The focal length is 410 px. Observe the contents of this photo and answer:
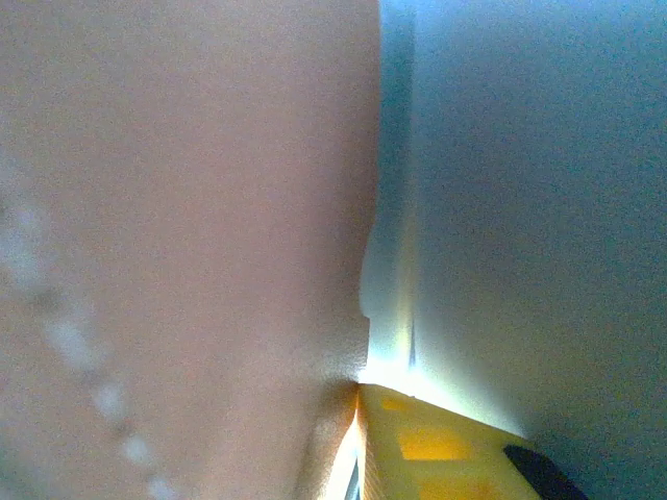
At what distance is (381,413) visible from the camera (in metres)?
0.075

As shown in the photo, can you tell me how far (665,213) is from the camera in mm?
49

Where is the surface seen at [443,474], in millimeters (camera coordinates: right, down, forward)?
(17, 32, 58)

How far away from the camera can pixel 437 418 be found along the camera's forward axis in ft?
0.240

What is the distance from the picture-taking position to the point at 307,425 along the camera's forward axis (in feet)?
0.278

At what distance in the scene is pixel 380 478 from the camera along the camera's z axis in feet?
0.191

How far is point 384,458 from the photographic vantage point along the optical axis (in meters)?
0.061

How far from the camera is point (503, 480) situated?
5.6 centimetres

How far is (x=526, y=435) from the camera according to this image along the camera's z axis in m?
0.067

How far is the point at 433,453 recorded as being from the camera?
71 mm
